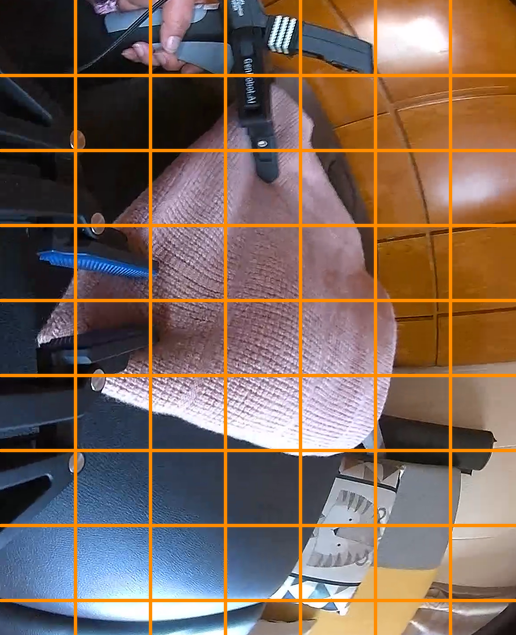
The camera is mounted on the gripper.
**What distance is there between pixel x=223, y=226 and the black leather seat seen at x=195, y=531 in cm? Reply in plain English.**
roughly 22.7 cm

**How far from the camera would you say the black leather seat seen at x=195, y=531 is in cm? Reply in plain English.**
Looks like 16.9 cm.

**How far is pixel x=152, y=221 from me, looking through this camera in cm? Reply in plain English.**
Approximately 11.6 cm.

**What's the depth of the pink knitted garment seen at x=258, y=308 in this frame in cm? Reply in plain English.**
Close to 14.1 cm.

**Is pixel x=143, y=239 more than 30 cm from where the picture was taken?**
Nope

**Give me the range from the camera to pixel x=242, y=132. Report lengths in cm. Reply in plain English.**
Depth: 16.6 cm.

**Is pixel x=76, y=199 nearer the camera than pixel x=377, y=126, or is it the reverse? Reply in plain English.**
Pixel x=76, y=199 is closer.

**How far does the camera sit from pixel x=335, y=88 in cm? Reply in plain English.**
Pixel x=335, y=88 sits about 49.8 cm away.

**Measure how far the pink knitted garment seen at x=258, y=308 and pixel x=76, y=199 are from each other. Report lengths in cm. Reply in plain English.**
About 10.0 cm.

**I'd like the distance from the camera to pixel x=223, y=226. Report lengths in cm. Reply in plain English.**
I'd say 14.3 cm.

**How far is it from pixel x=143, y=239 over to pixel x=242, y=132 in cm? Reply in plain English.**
Close to 11.9 cm.

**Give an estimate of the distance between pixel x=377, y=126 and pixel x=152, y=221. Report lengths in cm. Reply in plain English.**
My estimate is 72.1 cm.

